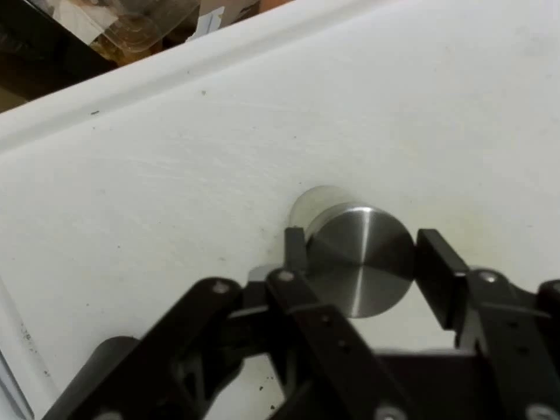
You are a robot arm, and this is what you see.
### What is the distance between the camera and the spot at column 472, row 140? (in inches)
approx. 10.0 inches

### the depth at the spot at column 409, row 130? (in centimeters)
approx. 25.0 centimeters

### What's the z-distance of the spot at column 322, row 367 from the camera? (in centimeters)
approx. 8.2 centimeters

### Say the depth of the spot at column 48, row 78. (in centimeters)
approx. 44.8 centimeters

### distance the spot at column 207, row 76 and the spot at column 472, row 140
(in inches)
approx. 6.2 inches

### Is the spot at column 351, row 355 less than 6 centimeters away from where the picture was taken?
no

